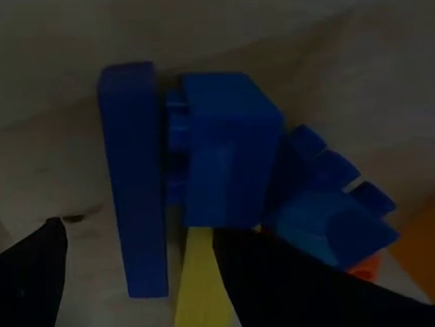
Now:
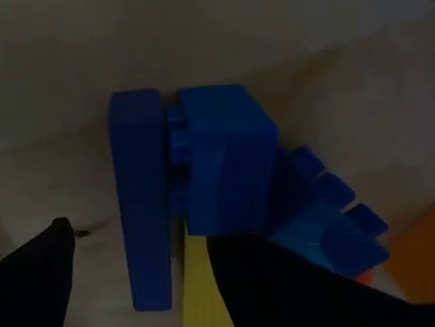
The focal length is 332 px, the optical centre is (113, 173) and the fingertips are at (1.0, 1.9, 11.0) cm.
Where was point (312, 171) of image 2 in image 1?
[313, 150]
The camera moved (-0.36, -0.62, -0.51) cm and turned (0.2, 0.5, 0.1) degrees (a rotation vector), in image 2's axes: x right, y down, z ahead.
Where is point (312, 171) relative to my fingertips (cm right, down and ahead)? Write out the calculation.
Match in image 1: (313, 150)
Lens distortion: small
Without the rotation = (313, 150) rotated by (-0.2, -0.5, -0.1) degrees = (309, 151)
Shift in y = 151 - 171 = -20 px
Pixels from centre = 151 - 173 = -22 px
Depth = (focal length * move down - pixels from centre * move ahead) / shift = (332 * (-0.62) - (-22) * (-0.51)) / (-20) = (-205.84 - 11.22) / (-20) = -217.06 / (-20) = 10.9 cm
Right of the camera = (x - centre x) * depth / focal length = (312 - 113) * 10.9 / 332 = 6.5 cm
Down from the camera = (y - centre y) * depth / focal length = (171 - 173) * 10.9 / 332 = -0.1 cm
From the fingertips = (right, down, depth) - fingertips = (6.5, -0.1, 10.9) - (1.0, 1.9, 11.0) = (5.5, -2.0, -0.1) cm
Is that point where the fingertips would close? no
